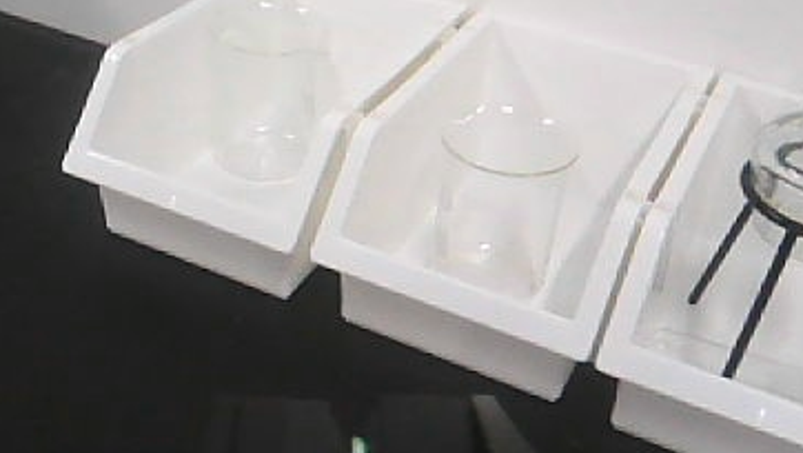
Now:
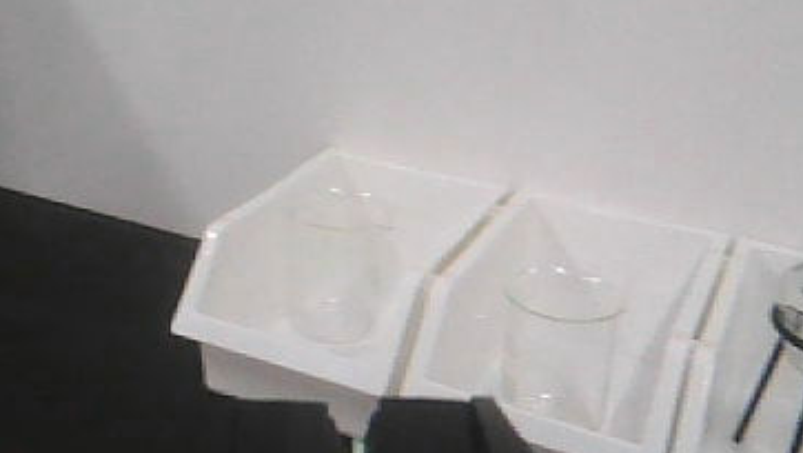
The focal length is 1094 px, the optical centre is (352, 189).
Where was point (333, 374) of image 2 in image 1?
[242, 228]
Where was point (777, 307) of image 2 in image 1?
[750, 167]
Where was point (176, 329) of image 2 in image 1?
[67, 168]
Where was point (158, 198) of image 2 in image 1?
[81, 3]
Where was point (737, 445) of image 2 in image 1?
[691, 307]
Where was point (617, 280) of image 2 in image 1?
[580, 118]
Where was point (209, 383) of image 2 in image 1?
[110, 224]
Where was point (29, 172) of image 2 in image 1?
out of view
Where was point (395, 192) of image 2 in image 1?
[338, 8]
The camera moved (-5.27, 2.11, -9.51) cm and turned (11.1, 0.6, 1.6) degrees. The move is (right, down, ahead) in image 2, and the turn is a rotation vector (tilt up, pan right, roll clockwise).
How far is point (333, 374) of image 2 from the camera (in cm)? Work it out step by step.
In image 1: (242, 228)
Lens distortion: small
Without the rotation = (242, 228) rotated by (-11.1, -0.6, -1.6) degrees = (231, 448)
Parallax in x = 231 - 333 = -102 px
Pixels from centre = 231 - 352 = -121 px
Depth = (focal length * move right - pixels from centre * move ahead) / parallax = (1094 * (-5.27) - (-121) * (-9.51)) / (-102) = (-5765.38 - 1150.71) / (-102) = -6916.09 / (-102) = 67.8 cm
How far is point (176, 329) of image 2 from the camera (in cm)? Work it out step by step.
In image 1: (67, 168)
Lens distortion: small
Without the rotation = (67, 168) rotated by (-11.1, -0.6, -1.6) degrees = (53, 390)
Parallax in x = 53 - 176 = -123 px
Pixels from centre = 53 - 352 = -299 px
Depth = (focal length * move right - pixels from centre * move ahead) / parallax = (1094 * (-5.27) - (-299) * (-9.51)) / (-123) = (-5765.38 - 2843.49) / (-123) = -8608.87 / (-123) = 70.0 cm
